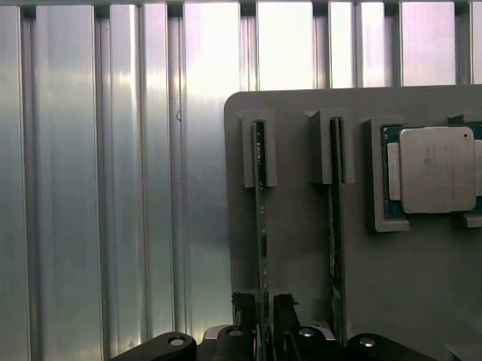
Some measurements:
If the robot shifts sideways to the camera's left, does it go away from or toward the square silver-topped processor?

away from

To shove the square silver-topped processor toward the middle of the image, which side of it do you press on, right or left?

right

